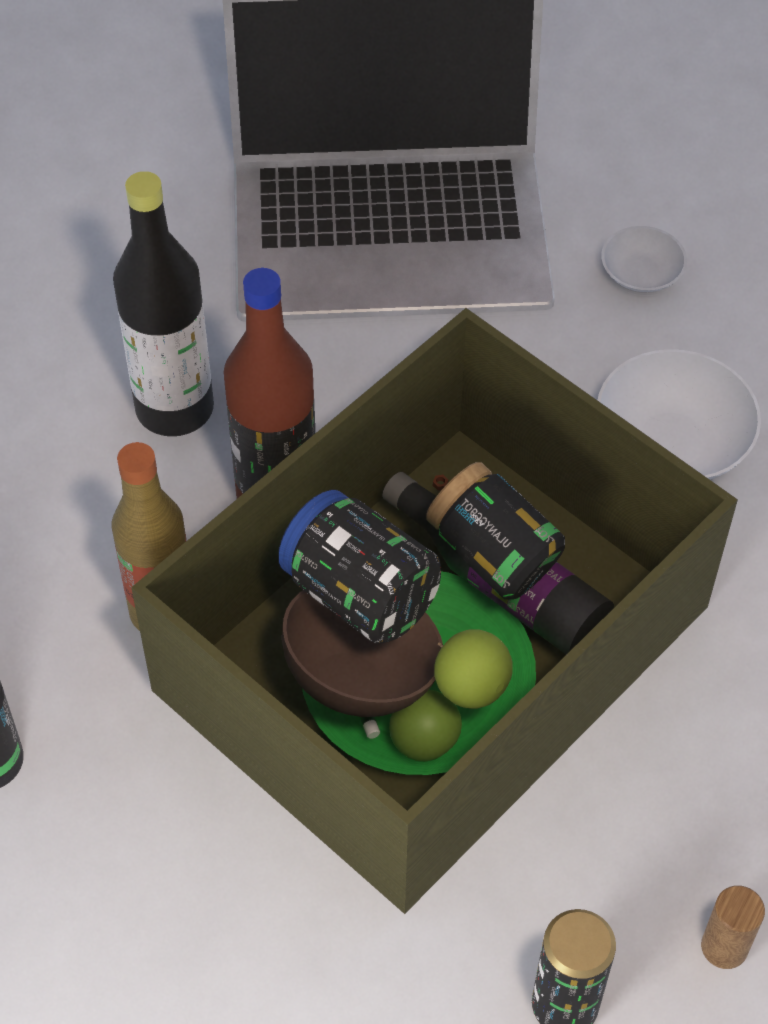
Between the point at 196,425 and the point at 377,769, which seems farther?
the point at 196,425

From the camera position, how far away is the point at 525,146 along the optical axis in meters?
2.004

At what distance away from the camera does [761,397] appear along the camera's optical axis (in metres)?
1.841

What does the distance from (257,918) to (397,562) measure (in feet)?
1.028

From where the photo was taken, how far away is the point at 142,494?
1530 millimetres

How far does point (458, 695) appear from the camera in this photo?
59.53 inches

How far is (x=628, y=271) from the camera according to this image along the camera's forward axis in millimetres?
1925

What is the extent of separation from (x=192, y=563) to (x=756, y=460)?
571 millimetres

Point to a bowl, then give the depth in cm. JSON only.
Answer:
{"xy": [687, 407], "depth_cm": 182.8}

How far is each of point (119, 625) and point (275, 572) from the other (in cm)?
14.7

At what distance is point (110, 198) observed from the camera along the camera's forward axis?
1.984 m

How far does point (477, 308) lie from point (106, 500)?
1.371ft

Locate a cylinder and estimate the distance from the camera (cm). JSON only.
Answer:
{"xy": [732, 927], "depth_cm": 145.2}

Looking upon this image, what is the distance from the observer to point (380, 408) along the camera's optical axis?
165.1 cm

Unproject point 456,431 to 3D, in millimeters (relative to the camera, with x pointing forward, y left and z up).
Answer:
(1808, -69, 76)

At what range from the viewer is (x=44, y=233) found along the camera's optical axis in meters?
1.956

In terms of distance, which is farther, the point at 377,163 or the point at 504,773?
the point at 377,163

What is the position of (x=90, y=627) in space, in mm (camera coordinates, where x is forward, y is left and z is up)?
(1692, 261, -103)

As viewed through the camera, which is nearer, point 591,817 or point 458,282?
point 591,817
